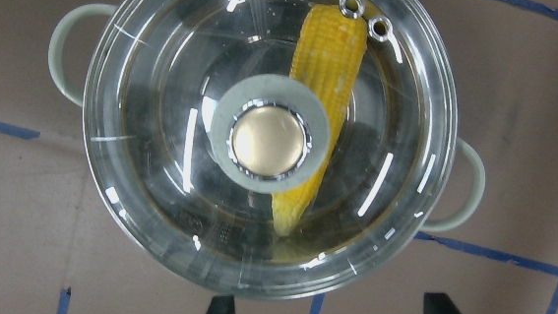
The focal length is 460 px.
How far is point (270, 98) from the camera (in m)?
0.24
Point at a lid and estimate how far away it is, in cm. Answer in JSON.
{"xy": [154, 100], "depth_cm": 33.8}
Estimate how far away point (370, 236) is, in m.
0.32
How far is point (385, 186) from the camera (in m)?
0.35
